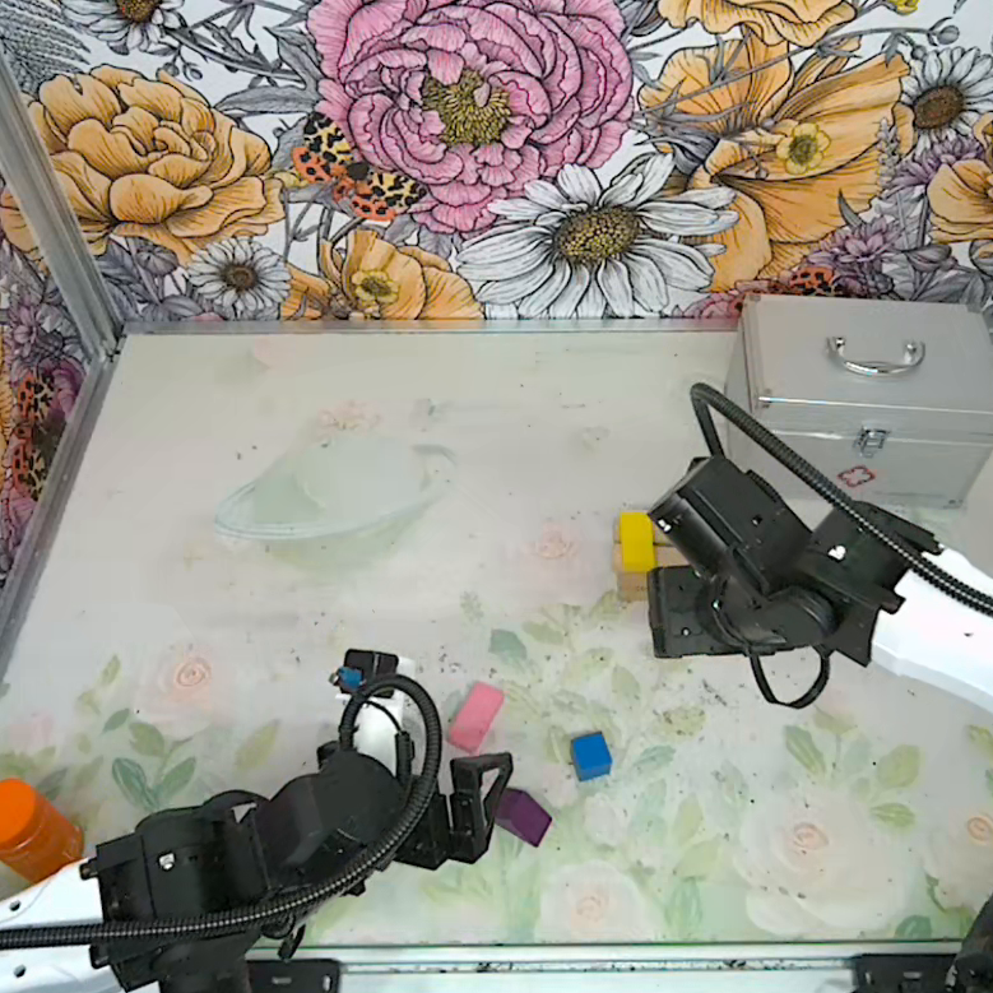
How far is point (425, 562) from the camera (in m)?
1.030
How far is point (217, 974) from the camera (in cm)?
65.6
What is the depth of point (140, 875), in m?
0.547
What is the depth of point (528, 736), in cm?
89.6
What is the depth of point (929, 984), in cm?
76.3
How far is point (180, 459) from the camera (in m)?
1.111
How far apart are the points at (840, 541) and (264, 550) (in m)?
0.664
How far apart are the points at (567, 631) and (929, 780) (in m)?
0.355
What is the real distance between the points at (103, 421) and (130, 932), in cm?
74.0
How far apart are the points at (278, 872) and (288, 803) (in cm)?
4.0
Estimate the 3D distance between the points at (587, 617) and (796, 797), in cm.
25.4
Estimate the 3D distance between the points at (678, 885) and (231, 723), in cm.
43.3
